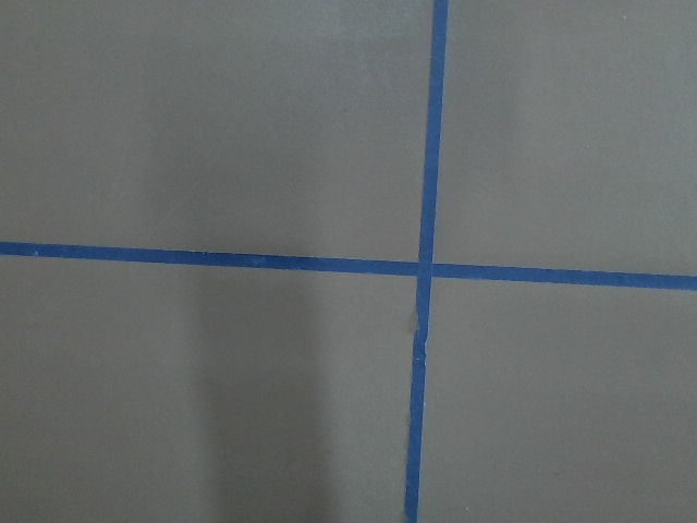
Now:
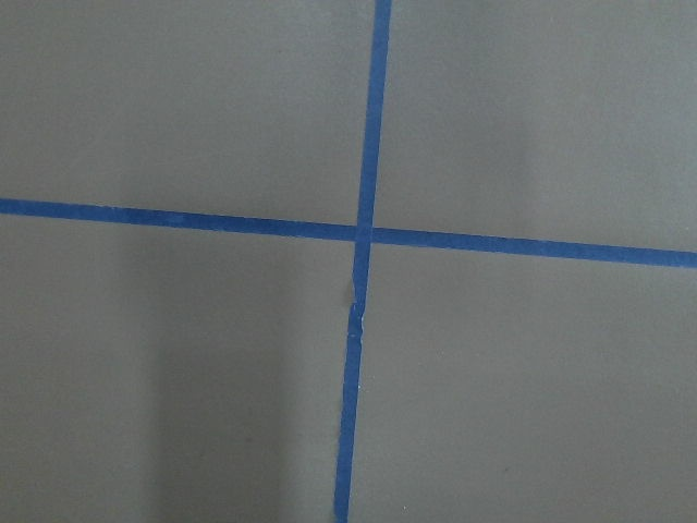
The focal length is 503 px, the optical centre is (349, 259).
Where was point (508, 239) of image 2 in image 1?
[554, 270]
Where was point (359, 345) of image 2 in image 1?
[424, 367]
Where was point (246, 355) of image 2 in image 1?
[324, 378]
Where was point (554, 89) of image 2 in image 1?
[594, 135]
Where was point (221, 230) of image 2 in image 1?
[300, 269]
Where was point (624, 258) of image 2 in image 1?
[661, 285]
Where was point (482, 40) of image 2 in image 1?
[528, 94]
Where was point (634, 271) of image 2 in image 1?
[670, 296]
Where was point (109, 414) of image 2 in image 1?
[207, 431]
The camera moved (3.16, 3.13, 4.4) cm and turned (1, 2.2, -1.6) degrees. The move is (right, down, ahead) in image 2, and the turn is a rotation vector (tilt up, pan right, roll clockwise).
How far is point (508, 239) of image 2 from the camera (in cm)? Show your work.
In image 1: (554, 270)
Lens distortion: small
Without the rotation = (554, 270) rotated by (-1, -2.2, 1.6) degrees = (531, 284)
Shift in y = 284 - 239 = 45 px
Pixels from centre = 284 - 259 = 25 px
Depth = (focal length * move down - pixels from centre * move ahead) / shift = (503 * 3.13 - 25 * 4.4) / 45 = (1574.39 - 110) / 45 = 1464.39 / 45 = 32.5 cm
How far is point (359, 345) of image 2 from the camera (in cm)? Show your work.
In image 1: (424, 367)
Lens distortion: small
Without the rotation = (424, 367) rotated by (-1, -2.2, 1.6) degrees = (401, 377)
Shift in x = 401 - 359 = 42 px
Pixels from centre = 401 - 349 = 52 px
Depth = (focal length * move right - pixels from centre * move ahead) / shift = (503 * 3.16 - 52 * 4.4) / 42 = (1589.48 - 228.8) / 42 = 1360.68 / 42 = 32.4 cm
